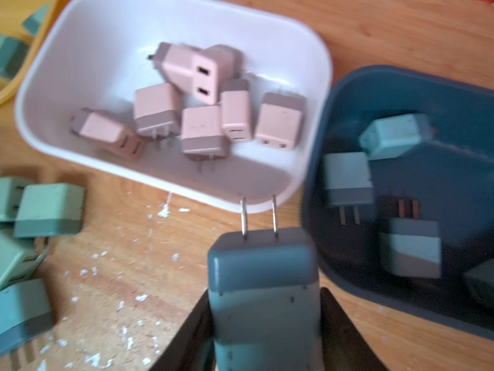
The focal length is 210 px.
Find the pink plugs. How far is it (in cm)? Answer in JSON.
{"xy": [202, 128], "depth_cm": 20.0}
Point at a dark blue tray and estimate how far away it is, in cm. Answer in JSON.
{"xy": [491, 167], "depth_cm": 21.2}
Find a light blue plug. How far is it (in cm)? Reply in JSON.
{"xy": [263, 266], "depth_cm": 7.7}
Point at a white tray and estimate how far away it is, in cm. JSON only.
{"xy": [106, 48], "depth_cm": 22.3}
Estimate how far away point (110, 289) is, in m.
0.200
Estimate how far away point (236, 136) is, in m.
0.207
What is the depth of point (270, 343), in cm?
7.8
